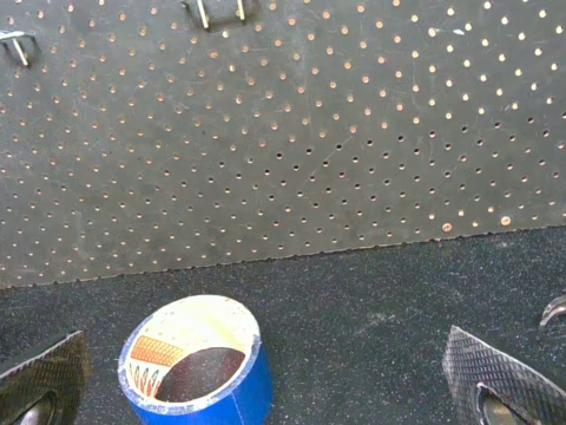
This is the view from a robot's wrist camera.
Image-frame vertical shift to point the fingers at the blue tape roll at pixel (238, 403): Down.
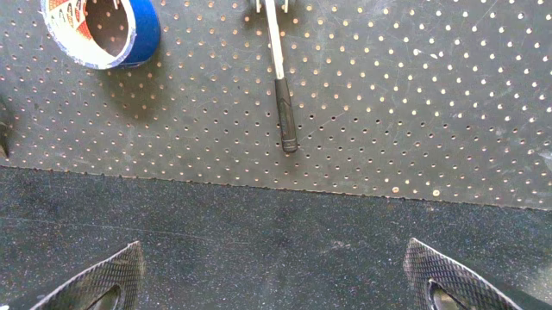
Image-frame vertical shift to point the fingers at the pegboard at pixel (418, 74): Up.
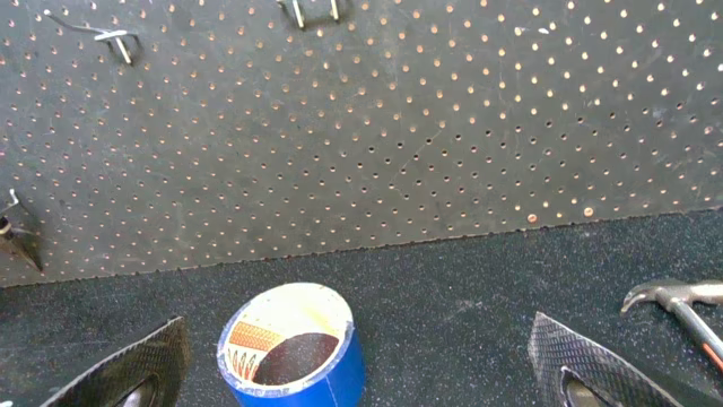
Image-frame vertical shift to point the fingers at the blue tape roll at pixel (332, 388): Down.
